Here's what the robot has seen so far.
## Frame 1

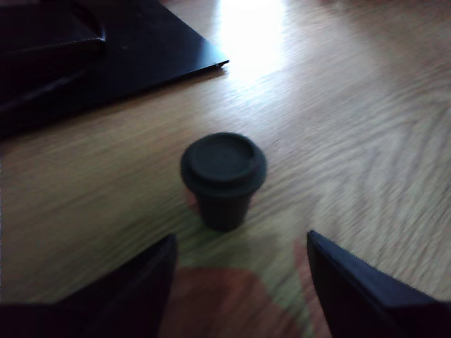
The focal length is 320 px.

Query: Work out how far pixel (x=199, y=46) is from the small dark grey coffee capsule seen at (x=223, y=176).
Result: 170 millimetres
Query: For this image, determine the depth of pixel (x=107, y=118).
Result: 205 millimetres
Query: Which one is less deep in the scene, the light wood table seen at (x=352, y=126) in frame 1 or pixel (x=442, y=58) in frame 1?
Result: the light wood table seen at (x=352, y=126) in frame 1
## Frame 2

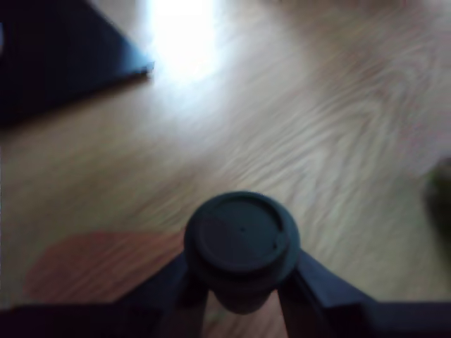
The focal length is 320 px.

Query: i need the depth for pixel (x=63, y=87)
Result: 199 millimetres
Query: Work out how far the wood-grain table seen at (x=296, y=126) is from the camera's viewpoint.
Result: 220 millimetres
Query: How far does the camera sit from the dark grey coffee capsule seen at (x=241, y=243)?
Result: 87 millimetres
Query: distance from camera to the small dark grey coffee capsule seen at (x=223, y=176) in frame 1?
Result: 122 millimetres
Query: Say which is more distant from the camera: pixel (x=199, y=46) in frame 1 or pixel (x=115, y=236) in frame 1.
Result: pixel (x=199, y=46) in frame 1
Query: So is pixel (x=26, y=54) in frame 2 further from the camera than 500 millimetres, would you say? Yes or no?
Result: no
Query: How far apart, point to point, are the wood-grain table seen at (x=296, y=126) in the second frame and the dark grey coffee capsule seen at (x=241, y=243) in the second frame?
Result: 149 millimetres
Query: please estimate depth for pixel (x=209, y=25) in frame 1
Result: 304 millimetres
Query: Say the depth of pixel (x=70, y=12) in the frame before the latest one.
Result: 242 millimetres
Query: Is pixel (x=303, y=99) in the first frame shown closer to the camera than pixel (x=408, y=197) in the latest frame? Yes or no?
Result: no
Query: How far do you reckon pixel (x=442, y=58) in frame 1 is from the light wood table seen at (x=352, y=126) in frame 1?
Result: 139 millimetres
